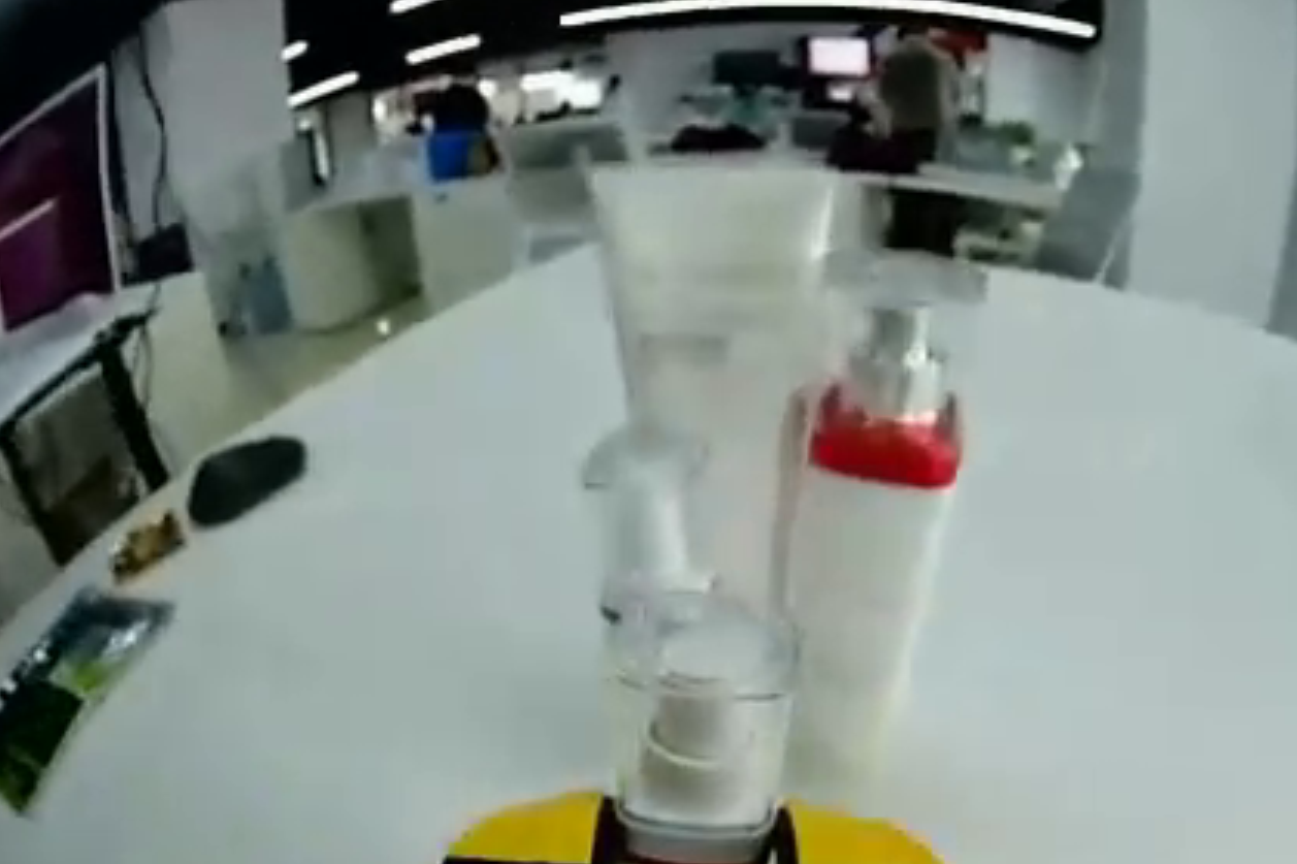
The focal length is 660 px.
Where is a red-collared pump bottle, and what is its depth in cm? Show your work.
Pixel: (871, 568)
Endpoints: (797, 504), (941, 525)
Apparent span = √((941 − 797)² + (525 − 504)²) = 146 px
Physical span ≈ 3.6 cm
Depth = focal length × physical span ÷ apparent span = 660 × 3.6 ÷ 146 = 16.3 cm
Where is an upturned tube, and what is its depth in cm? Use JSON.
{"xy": [707, 332], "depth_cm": 15.6}
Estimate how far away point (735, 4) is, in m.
3.91
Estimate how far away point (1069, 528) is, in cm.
32.9
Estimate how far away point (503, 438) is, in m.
0.43
